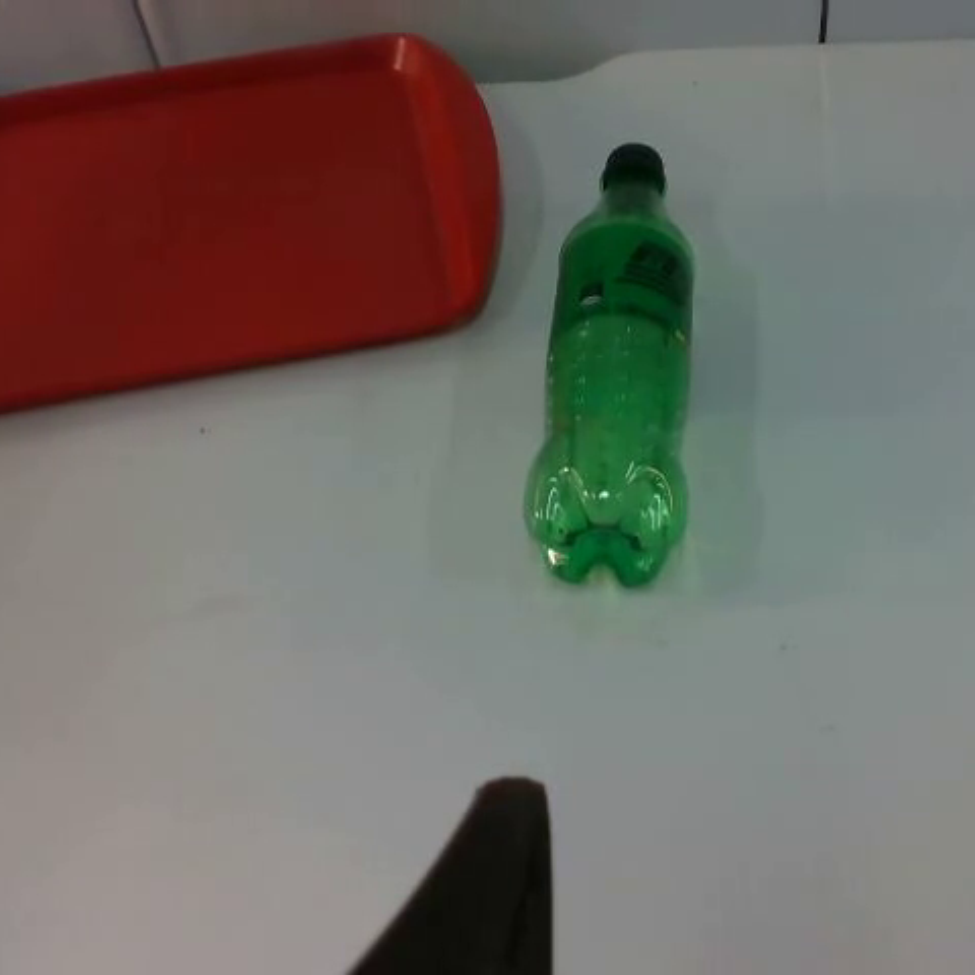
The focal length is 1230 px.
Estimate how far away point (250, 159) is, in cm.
68.2
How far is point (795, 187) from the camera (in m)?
0.644
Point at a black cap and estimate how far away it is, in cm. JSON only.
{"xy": [634, 161], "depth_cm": 59.5}
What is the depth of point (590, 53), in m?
0.742
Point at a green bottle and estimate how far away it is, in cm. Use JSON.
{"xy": [608, 482], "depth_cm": 45.4}
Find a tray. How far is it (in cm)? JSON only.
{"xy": [287, 204], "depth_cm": 65.3}
